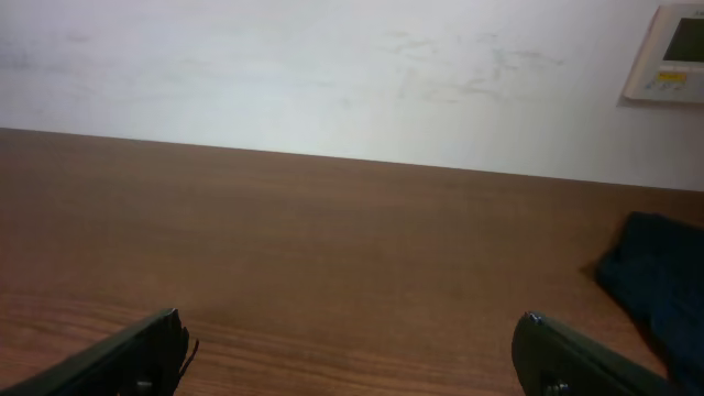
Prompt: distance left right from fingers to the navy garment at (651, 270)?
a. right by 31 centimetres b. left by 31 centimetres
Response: a

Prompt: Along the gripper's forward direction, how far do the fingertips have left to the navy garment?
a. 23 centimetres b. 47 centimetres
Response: a

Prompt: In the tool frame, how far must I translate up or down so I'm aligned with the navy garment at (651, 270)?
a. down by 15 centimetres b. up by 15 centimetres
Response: a

